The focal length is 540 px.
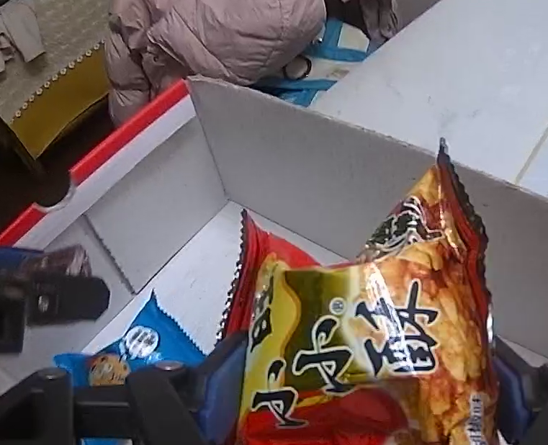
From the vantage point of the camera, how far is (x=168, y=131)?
12.71 inches

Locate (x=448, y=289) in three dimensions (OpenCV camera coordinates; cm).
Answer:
(3.9, 1.5, 11.6)

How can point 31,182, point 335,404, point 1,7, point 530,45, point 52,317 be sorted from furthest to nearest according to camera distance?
point 31,182 → point 1,7 → point 530,45 → point 52,317 → point 335,404

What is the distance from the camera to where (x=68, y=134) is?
5.904 feet

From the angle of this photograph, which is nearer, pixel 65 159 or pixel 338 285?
pixel 338 285

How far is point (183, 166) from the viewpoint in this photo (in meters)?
0.350

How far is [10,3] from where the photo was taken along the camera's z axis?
4.659 feet

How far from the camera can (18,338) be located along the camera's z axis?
15.2 centimetres

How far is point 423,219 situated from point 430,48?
0.402m

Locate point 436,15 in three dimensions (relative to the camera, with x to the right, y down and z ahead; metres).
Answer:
(0.166, -0.221, 0.521)

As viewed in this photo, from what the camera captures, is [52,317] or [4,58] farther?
[4,58]

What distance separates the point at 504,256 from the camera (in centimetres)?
23.0

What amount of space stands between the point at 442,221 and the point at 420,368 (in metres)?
0.040

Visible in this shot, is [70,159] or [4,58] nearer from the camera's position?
[4,58]

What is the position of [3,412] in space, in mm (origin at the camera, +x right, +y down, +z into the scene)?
(-47, 31, 78)

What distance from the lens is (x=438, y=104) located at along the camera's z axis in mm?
420

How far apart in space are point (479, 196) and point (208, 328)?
0.608ft

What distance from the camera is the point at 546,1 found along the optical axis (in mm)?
502

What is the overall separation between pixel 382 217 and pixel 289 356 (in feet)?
0.577

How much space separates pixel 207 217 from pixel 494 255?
214 millimetres

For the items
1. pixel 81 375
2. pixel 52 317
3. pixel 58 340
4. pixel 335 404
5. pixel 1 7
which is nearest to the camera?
pixel 335 404

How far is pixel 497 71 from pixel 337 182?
244mm

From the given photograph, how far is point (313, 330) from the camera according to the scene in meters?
0.116
